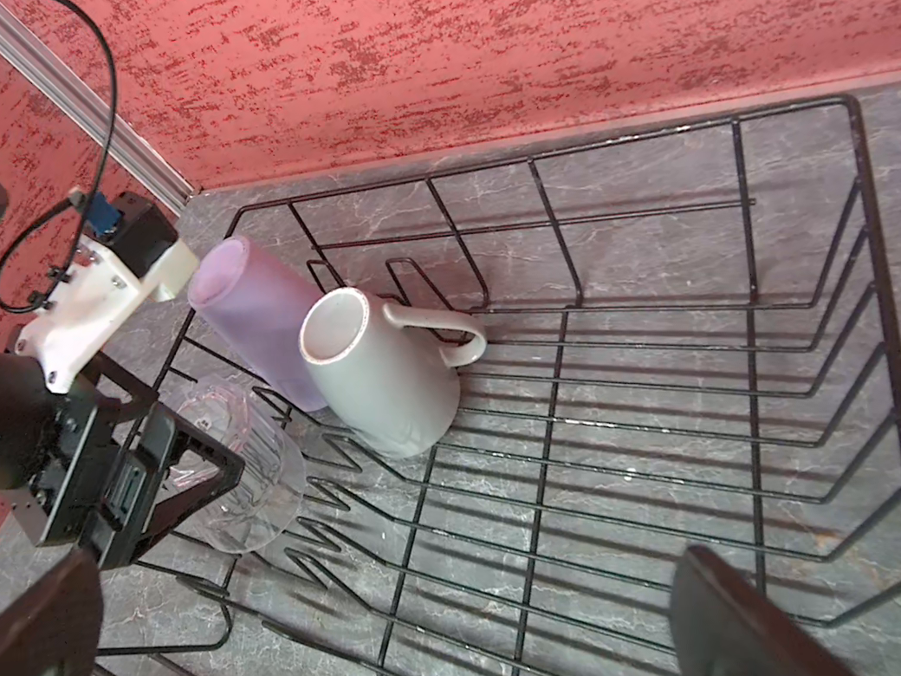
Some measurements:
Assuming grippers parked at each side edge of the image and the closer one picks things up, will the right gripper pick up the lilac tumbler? no
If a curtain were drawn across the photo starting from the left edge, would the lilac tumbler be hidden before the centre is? yes
